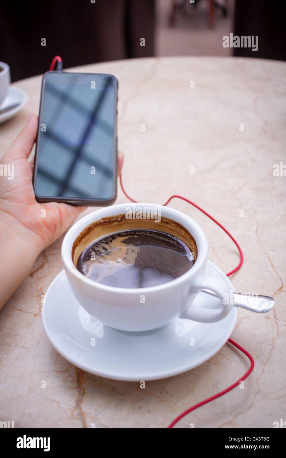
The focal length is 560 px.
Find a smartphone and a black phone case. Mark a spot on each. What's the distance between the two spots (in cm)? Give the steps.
Smartphone: at (77, 139), depth: about 60.0 cm
Black phone case: at (74, 199), depth: about 55.6 cm
Gap across the image: about 6.7 cm
Depth gap = 60.0 - 55.6 = 4.4 cm
Distance = sqrt(gap across the image^2 + depth gap^2) = sqrt(6.7^2 + 4.4^2) = 8.0 cm
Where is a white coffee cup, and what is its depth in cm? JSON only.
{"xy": [155, 298], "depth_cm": 38.1}
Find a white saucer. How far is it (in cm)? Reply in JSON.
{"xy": [131, 346], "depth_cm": 41.0}
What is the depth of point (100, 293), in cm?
38.5
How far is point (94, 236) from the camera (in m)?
0.460
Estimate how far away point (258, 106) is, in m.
0.790
